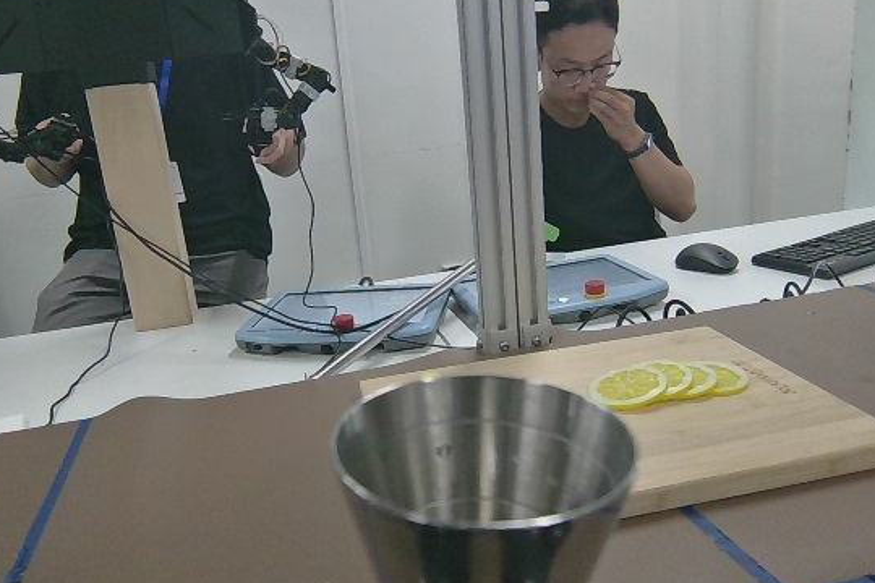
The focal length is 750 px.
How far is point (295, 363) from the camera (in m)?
1.04
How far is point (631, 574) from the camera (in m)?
0.40
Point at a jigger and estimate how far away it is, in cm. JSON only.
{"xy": [488, 483], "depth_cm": 14.4}
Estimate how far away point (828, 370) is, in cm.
62.6
